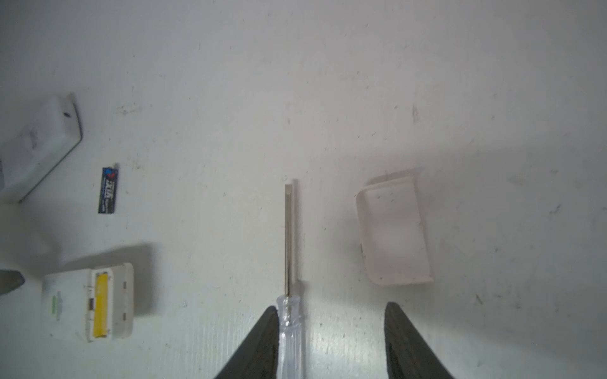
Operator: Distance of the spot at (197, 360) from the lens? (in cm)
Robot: 16.5
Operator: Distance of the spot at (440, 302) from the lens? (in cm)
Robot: 11.8
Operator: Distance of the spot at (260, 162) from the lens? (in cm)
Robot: 16.2
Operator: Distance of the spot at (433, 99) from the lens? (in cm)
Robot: 12.9
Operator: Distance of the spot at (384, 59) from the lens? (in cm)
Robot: 14.0
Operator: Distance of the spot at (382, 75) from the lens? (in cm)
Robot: 13.9
